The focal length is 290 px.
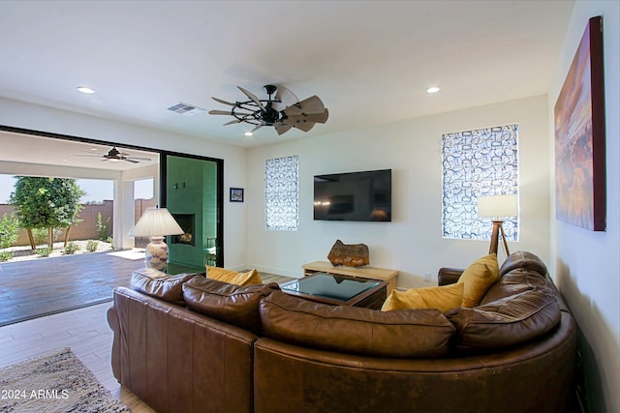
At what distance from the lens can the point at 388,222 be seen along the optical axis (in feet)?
14.3

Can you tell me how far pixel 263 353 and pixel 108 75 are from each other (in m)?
2.99

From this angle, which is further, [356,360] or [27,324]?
[27,324]

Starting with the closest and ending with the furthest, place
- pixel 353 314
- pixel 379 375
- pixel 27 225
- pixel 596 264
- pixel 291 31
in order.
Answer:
pixel 379 375, pixel 353 314, pixel 596 264, pixel 291 31, pixel 27 225

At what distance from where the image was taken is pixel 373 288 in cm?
297

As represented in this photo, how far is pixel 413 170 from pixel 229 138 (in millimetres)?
3197

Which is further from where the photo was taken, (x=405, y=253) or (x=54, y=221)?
(x=54, y=221)

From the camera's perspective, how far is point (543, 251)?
336 cm

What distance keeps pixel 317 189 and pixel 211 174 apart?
2167mm

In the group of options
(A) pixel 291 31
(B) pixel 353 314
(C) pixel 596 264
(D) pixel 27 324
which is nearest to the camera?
(B) pixel 353 314

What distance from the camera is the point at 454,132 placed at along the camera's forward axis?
3.87m

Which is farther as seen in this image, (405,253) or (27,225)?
(27,225)

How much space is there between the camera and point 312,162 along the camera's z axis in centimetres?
520

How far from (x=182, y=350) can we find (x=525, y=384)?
4.80 feet

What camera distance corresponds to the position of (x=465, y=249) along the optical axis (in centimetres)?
377

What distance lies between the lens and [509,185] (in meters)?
3.53

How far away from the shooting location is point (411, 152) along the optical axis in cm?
418

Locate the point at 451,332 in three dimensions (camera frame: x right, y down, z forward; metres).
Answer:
(0.50, 0.44, 1.03)

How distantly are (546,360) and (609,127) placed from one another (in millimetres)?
959

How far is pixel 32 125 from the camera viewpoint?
11.3ft

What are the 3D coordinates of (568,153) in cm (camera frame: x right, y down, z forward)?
(162, -34, 184)

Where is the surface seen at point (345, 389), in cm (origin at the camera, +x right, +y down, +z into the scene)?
(12, 63, 101)

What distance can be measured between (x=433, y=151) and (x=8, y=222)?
1011cm
